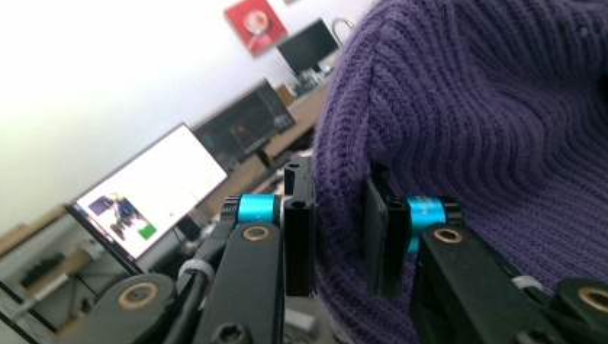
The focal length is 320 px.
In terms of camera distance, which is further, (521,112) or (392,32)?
(521,112)

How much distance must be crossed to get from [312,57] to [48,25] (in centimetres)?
219.9

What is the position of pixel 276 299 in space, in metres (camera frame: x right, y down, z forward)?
(-0.005, 0.022, 0.054)

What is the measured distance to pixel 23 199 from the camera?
2305 mm

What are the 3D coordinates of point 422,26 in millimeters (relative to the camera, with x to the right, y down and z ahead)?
(43, -53, 114)

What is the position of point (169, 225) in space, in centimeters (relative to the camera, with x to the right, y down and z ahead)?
(-63.3, 25.2, 147.3)

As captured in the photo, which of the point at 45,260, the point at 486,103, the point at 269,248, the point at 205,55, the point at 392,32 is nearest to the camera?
the point at 269,248

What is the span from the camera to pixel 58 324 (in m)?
2.44

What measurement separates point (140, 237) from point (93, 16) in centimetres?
215.7

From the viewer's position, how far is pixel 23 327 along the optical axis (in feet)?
7.51

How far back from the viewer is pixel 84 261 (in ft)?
7.61

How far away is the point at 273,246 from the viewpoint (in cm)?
6.8

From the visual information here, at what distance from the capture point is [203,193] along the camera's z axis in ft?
5.19

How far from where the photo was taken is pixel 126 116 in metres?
2.62

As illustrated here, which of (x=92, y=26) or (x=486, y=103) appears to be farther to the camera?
(x=92, y=26)

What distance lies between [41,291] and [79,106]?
4.581 feet

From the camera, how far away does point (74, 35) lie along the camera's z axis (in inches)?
97.07

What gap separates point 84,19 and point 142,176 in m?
1.93

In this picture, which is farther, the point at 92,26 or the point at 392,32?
the point at 92,26

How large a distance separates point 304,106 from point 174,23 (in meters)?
1.41

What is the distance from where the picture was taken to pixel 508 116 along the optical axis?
5.41 inches

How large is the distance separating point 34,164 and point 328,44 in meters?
2.77

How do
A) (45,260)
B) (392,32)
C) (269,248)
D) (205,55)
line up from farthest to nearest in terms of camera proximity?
(205,55) > (45,260) > (392,32) > (269,248)
